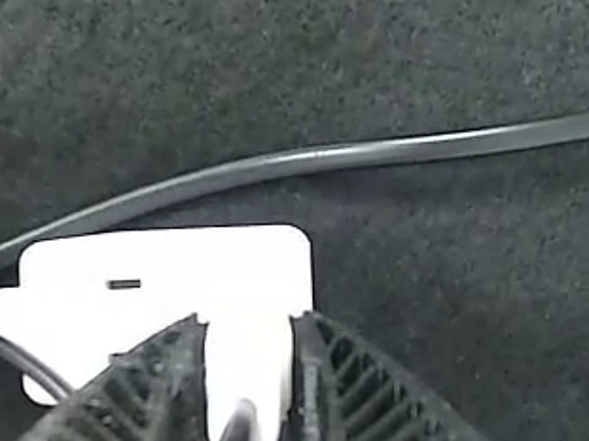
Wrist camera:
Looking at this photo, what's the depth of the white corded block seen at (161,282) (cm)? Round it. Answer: I'd estimate 14 cm.
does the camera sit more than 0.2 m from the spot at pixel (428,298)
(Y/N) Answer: N
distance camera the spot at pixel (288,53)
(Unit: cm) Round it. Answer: Roughly 16 cm.
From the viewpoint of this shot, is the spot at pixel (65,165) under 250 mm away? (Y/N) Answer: Y
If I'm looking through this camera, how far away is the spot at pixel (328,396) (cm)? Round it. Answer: Approximately 11 cm.
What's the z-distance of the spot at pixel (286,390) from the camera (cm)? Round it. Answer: Looks like 13 cm.
